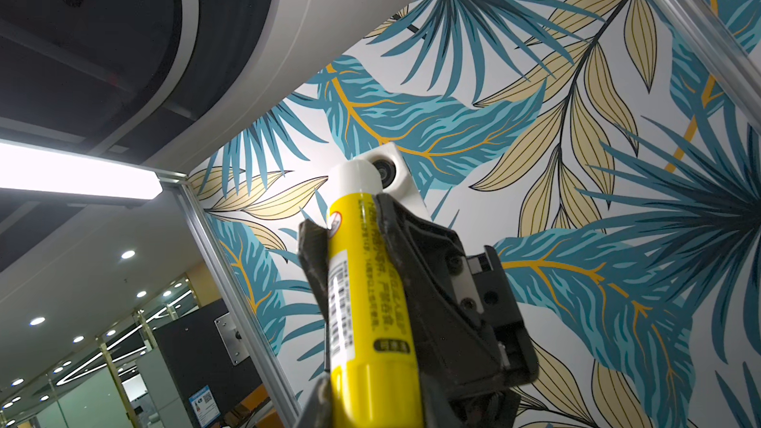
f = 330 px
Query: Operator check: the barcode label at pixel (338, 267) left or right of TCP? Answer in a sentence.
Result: The barcode label at pixel (338, 267) lies to the gripper's left.
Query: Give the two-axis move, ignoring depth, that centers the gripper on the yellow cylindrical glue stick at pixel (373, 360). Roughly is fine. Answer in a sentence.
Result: Along its own axes, the gripper should go toward the yellow cylindrical glue stick by 1 millimeter left and 20 millimeters up.
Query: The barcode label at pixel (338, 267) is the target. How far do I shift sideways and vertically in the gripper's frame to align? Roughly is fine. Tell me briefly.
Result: You'd move 12 millimeters left and 28 millimeters up.
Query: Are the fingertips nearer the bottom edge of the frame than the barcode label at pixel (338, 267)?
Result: Yes.
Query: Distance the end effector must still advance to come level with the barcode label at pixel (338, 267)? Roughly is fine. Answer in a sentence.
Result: To be level with the barcode label at pixel (338, 267), the gripper must still advance 19 millimeters.
